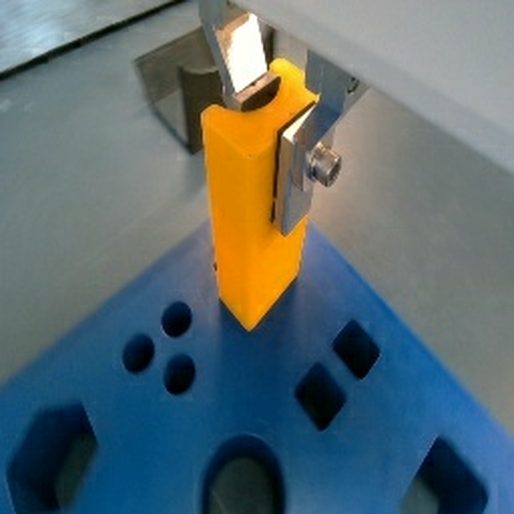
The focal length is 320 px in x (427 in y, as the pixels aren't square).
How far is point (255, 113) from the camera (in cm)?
12.5
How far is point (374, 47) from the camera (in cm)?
6.8
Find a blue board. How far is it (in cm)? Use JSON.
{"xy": [332, 394], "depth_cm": 18.8}
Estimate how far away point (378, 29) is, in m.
0.07
